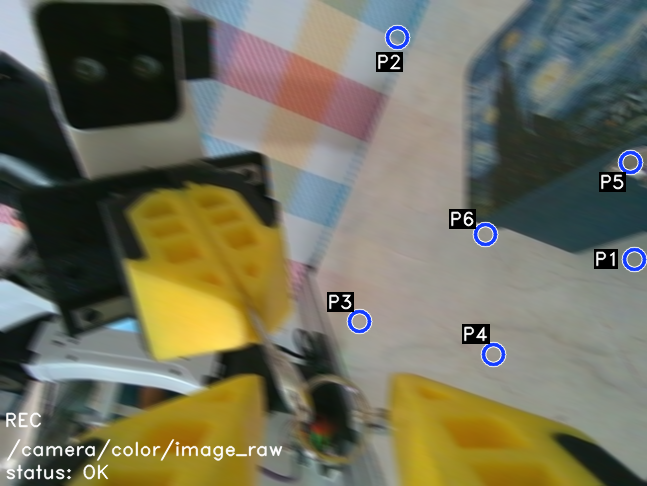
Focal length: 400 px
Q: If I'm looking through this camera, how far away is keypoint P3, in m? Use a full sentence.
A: From the viewpoint of this photo, keypoint P3 is 0.490 meters away.
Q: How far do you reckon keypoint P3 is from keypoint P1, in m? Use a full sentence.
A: The estimated distance from keypoint P1 to keypoint P3 is 0.319 meters.
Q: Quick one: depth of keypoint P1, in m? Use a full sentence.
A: In camera coordinates, keypoint P1 has a depth of 0.206 meters.
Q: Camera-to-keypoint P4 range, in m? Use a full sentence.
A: The z-distance from the camera to keypoint P4 is 0.276 meters.
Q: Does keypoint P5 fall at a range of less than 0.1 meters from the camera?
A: no
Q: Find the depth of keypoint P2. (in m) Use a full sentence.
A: Along the camera's viewing axis, keypoint P2 is 0.672 meters out.
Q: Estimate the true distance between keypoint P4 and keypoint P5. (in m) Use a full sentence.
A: Taking depth into account, keypoint P4 and keypoint P5 are 0.164 meters apart.
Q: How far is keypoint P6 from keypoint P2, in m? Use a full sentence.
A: A straight line from keypoint P6 to keypoint P2 would be 0.491 meters long.
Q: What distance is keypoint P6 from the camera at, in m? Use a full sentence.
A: Looking through the camera, keypoint P6 is about 0.321 meters away.
